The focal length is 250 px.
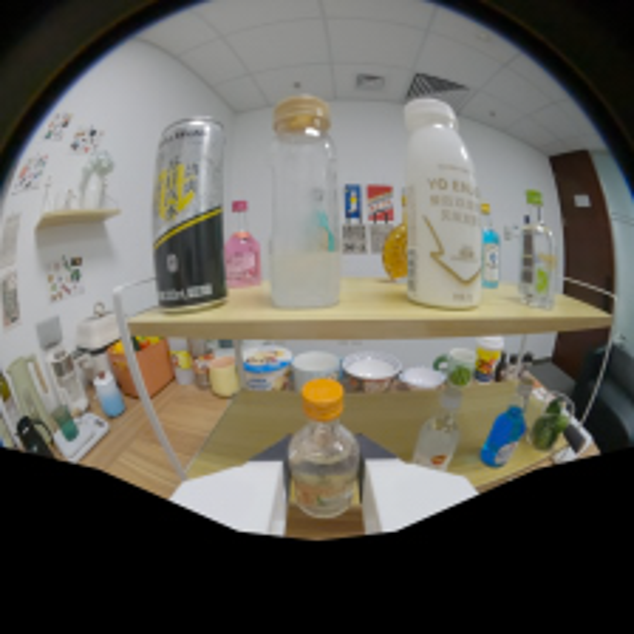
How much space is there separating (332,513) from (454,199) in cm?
19.0

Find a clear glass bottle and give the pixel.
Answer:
(304, 205)

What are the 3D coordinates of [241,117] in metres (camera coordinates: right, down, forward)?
(-0.694, -1.862, 1.611)

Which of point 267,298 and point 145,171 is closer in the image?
point 267,298

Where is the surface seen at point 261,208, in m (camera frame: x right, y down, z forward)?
(-0.450, -0.901, 1.836)

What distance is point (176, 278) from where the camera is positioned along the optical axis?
0.14 metres

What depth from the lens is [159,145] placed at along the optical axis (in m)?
0.12

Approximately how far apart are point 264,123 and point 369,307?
2.32m

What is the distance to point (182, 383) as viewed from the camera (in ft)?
2.17

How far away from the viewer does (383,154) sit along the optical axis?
63.89 inches

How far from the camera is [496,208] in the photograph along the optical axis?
1.60m

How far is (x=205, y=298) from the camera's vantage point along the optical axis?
15.0cm

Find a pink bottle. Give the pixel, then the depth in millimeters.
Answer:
(244, 247), 245 millimeters

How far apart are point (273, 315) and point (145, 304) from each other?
46.42 inches

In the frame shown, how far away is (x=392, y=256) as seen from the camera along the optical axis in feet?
0.78

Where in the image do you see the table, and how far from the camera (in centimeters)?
[256, 417], 30.2 centimeters

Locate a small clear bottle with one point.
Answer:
(536,258)

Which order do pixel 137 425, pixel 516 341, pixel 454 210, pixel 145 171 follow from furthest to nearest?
pixel 516 341 → pixel 145 171 → pixel 137 425 → pixel 454 210

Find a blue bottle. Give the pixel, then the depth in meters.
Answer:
(502, 437), 0.164 meters

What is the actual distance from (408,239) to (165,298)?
0.17 m

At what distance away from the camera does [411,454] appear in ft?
0.73

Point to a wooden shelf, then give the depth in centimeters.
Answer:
(360,312), 13.3 centimeters

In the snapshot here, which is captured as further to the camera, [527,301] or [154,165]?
[154,165]
